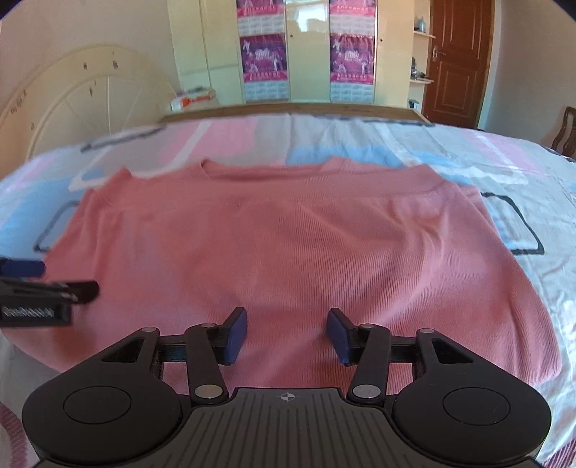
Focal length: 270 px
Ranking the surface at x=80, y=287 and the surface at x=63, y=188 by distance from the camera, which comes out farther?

the surface at x=63, y=188

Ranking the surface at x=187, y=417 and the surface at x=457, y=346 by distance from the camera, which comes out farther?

the surface at x=457, y=346

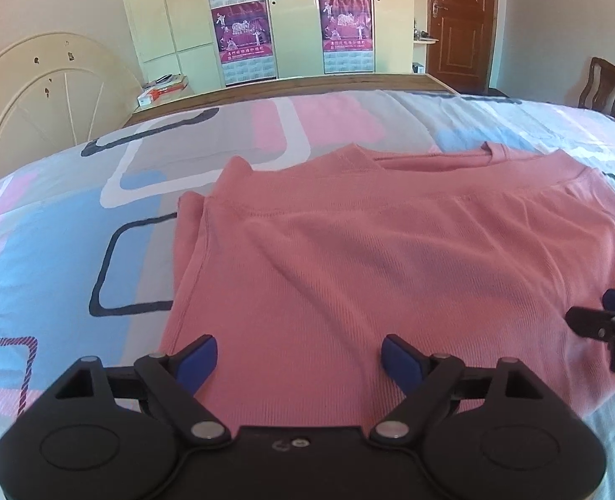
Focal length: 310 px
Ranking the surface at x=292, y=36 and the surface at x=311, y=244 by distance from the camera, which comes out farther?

the surface at x=292, y=36

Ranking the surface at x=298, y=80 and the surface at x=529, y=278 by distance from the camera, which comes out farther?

the surface at x=298, y=80

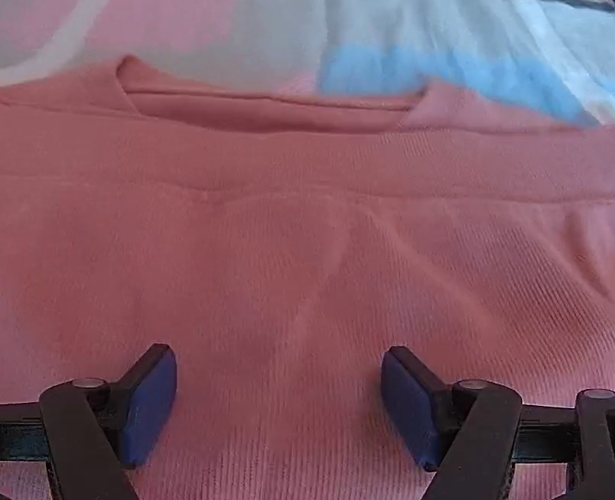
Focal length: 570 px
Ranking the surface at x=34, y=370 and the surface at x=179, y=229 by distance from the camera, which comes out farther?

the surface at x=179, y=229

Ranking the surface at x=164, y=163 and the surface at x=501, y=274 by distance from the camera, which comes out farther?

the surface at x=164, y=163

